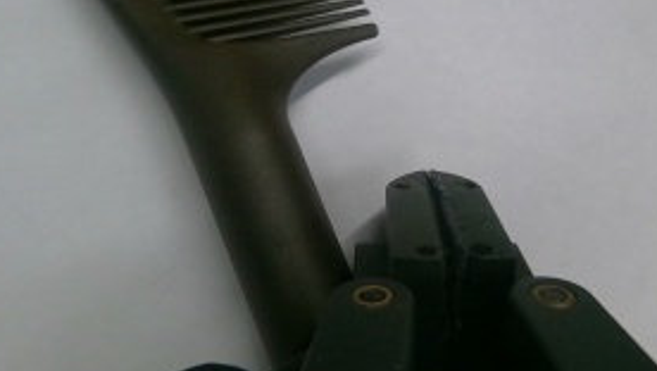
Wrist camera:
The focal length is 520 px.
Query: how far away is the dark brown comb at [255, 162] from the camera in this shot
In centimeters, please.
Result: 8.6 cm
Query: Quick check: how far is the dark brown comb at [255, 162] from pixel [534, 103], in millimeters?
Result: 77 mm
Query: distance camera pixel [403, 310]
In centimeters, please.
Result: 6.7 cm
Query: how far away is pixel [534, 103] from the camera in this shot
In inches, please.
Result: 5.0 in
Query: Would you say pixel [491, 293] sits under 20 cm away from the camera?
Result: yes
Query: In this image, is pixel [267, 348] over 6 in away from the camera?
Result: no
